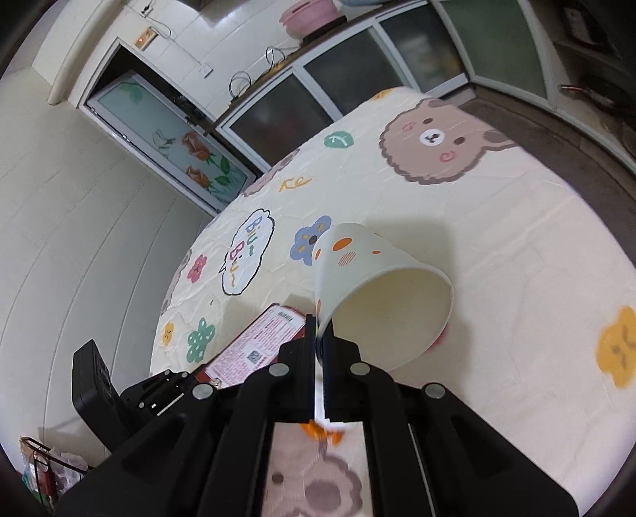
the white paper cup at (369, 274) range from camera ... 0.102 meters
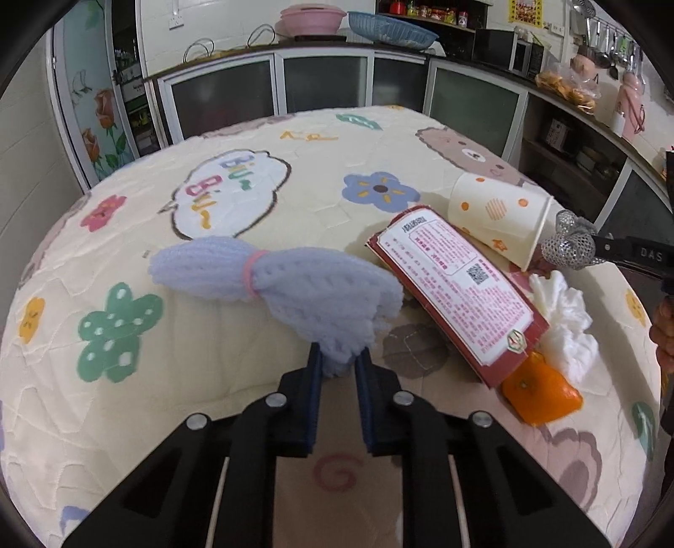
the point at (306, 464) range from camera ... 0.106 meters
